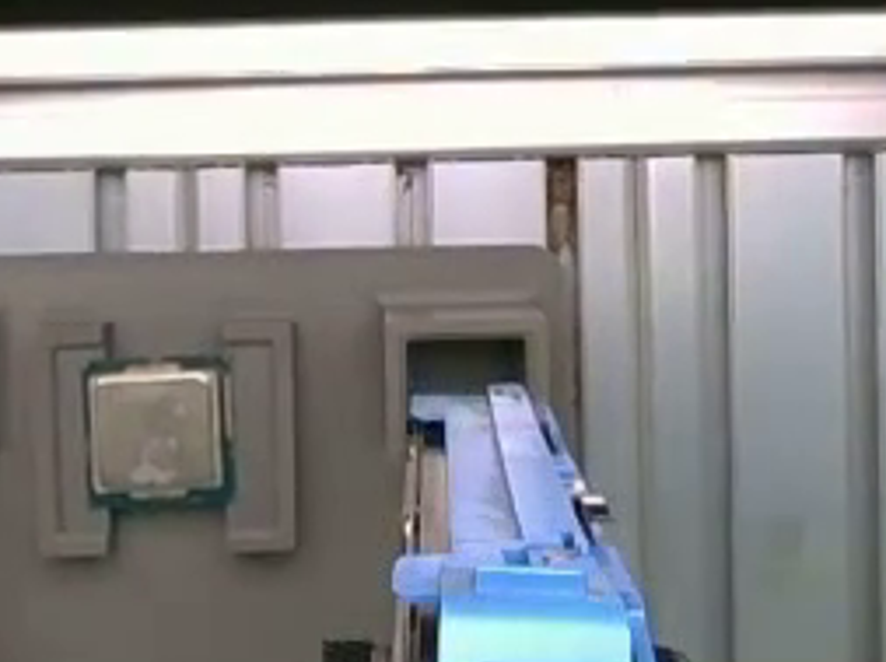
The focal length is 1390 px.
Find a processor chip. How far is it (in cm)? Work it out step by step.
Location: (159, 415)
Edges: (154, 361), (163, 504)
Apparent span = √((163 − 154)² + (504 − 361)²) = 143 px
True span ≈ 3.6 cm
Depth = focal length × true span ÷ apparent span = 1390 × 3.6 ÷ 143 = 35.0 cm
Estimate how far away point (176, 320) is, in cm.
35.7
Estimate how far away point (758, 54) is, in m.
0.372
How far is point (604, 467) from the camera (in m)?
0.371
